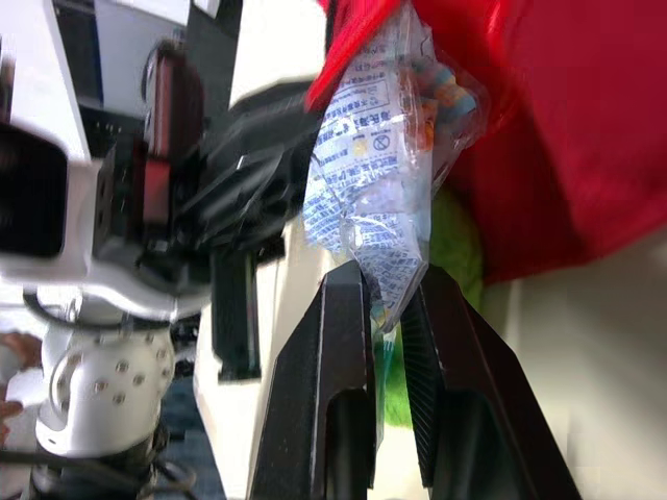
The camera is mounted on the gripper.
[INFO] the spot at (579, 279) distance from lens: 11.7 cm.
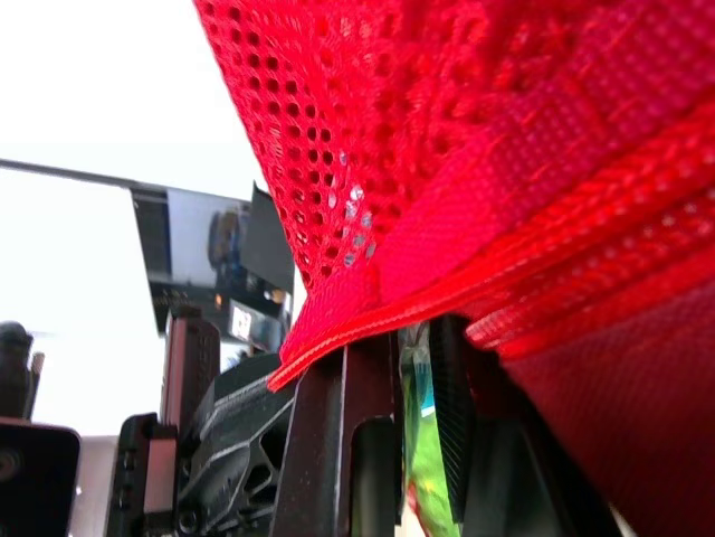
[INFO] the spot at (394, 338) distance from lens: 6.9 cm.
